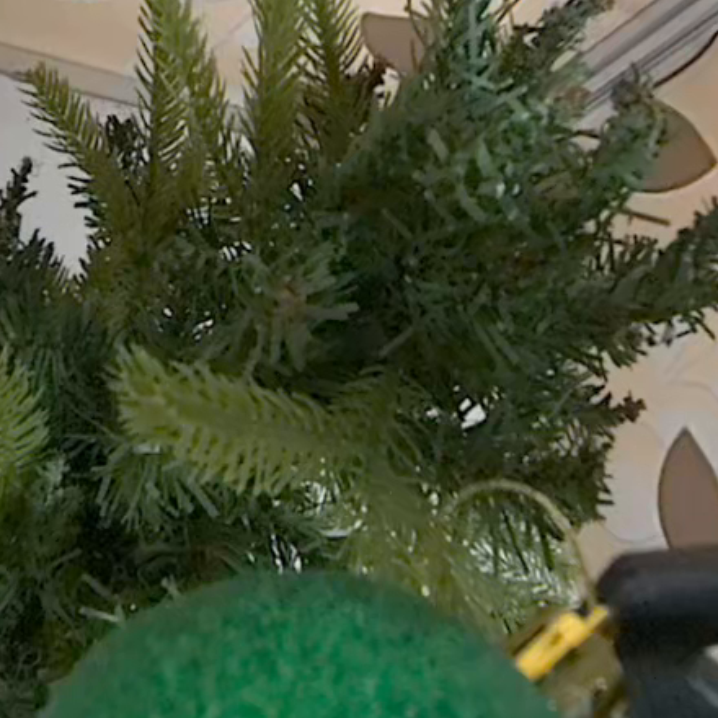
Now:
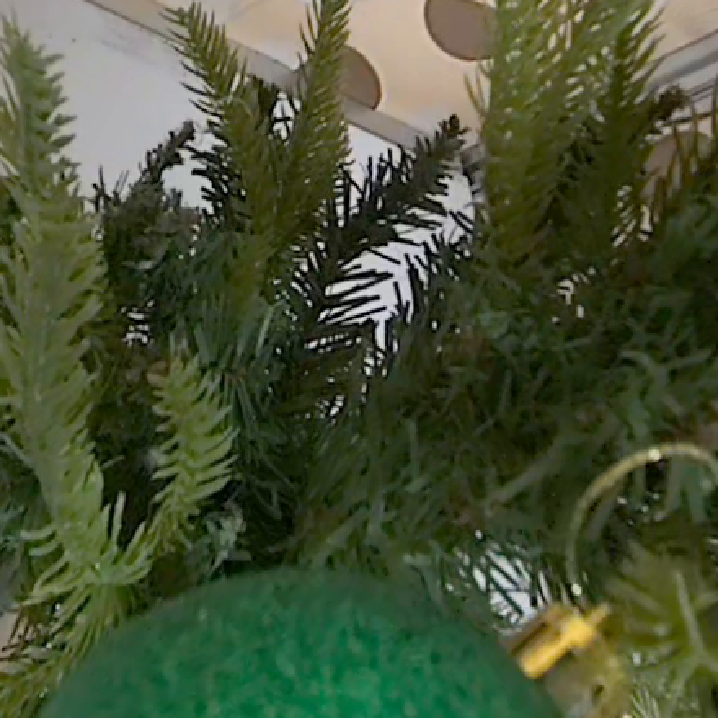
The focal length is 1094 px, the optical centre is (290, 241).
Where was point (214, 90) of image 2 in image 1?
[65, 132]
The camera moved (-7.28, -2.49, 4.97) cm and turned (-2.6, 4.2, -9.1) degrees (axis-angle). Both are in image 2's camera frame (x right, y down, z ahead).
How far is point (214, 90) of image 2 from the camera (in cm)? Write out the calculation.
Same point in image 1: (65, 132)
Lens distortion: small, but non-square pixels can throw off triangulation
Depth by eye ≈ 30.4 cm
